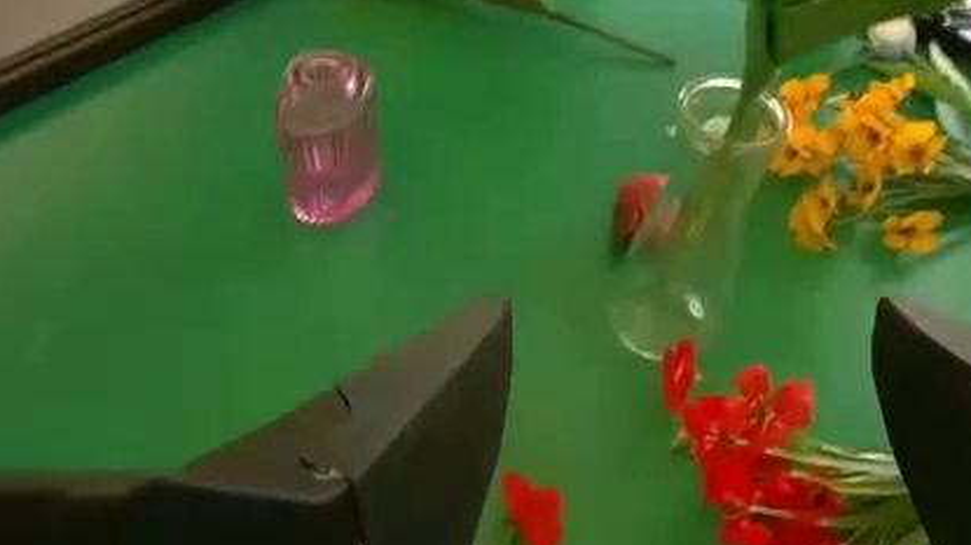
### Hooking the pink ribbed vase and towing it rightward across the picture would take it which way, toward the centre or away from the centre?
Toward the centre

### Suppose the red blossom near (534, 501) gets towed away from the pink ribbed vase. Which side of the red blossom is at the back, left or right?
Left

